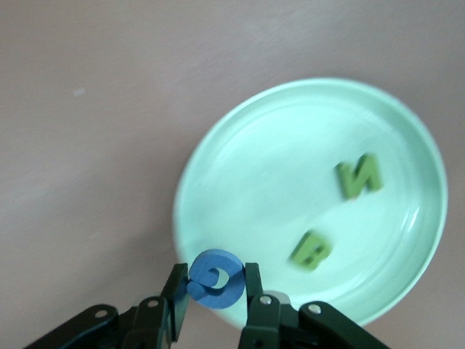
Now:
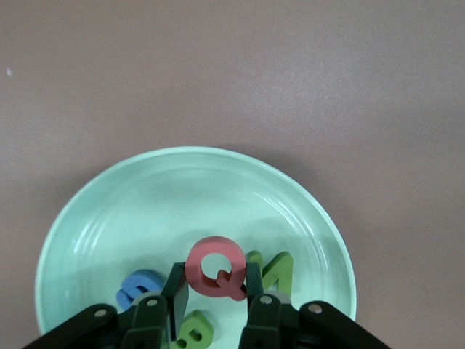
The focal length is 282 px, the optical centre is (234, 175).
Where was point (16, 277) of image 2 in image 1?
[152, 262]
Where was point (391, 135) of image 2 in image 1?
[424, 18]
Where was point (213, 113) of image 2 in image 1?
[267, 58]
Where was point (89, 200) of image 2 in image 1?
[197, 169]
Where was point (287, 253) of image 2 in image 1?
[368, 153]
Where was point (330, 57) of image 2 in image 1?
out of view
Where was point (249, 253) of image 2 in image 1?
[336, 166]
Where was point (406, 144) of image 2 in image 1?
[439, 21]
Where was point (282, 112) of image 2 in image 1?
[325, 35]
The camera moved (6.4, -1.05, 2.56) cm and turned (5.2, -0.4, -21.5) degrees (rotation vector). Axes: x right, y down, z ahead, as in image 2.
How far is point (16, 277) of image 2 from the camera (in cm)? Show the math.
Match in image 1: (152, 262)
Lens distortion: small
With the camera's turn undone = (152, 262) rotated by (-5.2, 0.4, 21.5) degrees = (120, 253)
Parallax in x = 120 − 16 = 104 px
Pixels from centre = 120 − 234 = -114 px
Depth = (focal length × move right − pixels from centre × move ahead) / parallax = (282 × 6.4 − (-114) × 2.56) / 104 = (1804.8 − (-291.84)) / 104 = 2096.64 / 104 = 20.2 cm
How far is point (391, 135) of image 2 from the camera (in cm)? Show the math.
Match in image 1: (424, 18)
Lens distortion: small
With the camera's turn undone = (424, 18) rotated by (-5.2, 0.4, 21.5) degrees = (459, 126)
Parallax in x = 459 − 391 = 68 px
Pixels from centre = 459 − 234 = 225 px
Depth = (focal length × move right − pixels from centre × move ahead) / parallax = (282 × 6.4 − 225 × 2.56) / 68 = (1804.8 − 576) / 68 = 1228.8 / 68 = 18.1 cm
